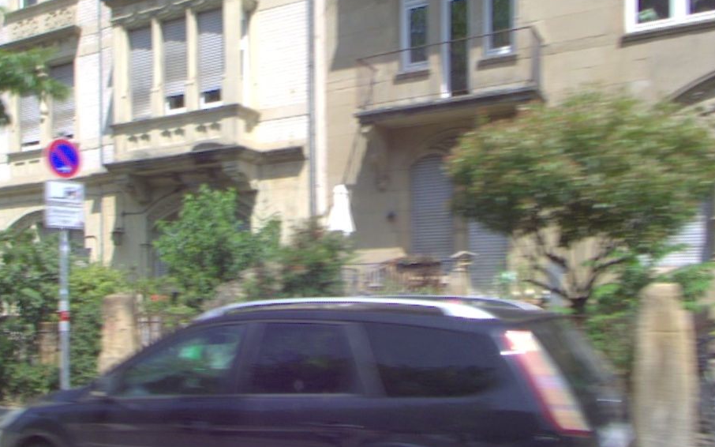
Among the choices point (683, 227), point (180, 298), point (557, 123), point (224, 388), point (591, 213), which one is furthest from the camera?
point (180, 298)

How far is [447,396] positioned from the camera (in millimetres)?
4008

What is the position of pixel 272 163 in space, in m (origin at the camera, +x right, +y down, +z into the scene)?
(-1.78, -1.18, 16.16)

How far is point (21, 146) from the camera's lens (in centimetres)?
1994

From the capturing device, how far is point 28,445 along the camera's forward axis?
16.9 feet

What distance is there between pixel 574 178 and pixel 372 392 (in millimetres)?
4624

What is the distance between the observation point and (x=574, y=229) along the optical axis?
28.2 feet

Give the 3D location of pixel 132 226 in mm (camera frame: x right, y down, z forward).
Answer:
(-5261, 36, 17768)

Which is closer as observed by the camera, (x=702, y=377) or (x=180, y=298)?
(x=702, y=377)

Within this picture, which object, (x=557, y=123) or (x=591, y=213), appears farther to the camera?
(x=591, y=213)

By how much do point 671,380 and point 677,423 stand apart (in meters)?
0.37

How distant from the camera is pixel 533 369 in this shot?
3.75 meters

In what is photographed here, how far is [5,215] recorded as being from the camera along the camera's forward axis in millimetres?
19851

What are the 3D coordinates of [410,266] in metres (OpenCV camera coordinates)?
(0.84, 0.67, 12.60)

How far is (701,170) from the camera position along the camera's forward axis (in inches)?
312

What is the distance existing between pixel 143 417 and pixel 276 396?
0.94 m

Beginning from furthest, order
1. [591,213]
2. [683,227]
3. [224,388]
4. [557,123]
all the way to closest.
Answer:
[591,213]
[557,123]
[683,227]
[224,388]

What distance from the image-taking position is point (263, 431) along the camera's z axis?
415 centimetres

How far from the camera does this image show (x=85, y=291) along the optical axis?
35.5 ft

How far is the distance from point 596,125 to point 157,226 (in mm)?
11632

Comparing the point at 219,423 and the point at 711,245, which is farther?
the point at 711,245

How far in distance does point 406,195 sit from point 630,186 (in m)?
7.52

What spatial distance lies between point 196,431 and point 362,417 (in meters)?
1.03
